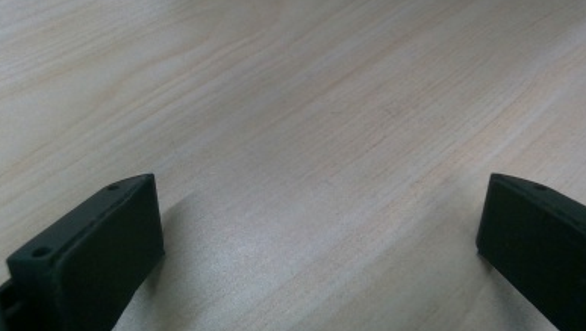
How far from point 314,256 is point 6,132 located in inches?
4.83

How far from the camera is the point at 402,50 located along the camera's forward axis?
0.142 m

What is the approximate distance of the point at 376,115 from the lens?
0.126 m

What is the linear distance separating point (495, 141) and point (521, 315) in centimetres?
5.9

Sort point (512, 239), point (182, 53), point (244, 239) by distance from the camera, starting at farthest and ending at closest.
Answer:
point (182, 53)
point (244, 239)
point (512, 239)

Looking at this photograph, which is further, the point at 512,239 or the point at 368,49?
the point at 368,49

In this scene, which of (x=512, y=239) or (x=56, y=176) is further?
(x=56, y=176)

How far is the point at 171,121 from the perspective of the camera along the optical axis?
12.4cm

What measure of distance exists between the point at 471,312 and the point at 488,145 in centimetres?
5.9

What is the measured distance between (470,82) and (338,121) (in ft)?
0.190

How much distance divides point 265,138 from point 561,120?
0.368ft

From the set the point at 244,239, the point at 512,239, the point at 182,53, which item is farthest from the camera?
the point at 182,53

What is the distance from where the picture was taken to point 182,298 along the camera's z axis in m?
0.098

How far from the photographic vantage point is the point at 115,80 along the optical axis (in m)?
0.132

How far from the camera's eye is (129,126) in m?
0.122

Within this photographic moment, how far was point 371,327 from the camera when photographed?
0.312 ft

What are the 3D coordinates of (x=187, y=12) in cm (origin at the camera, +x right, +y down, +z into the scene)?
(-4.9, -7.1, 15.1)

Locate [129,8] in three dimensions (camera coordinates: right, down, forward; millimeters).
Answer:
(-77, -74, 152)

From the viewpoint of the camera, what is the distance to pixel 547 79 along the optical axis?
0.135 metres

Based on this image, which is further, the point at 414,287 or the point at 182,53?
the point at 182,53

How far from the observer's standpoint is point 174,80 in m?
0.132

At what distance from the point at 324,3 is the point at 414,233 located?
0.112m

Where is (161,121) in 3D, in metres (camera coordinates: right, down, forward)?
(-0.050, -0.017, 0.124)
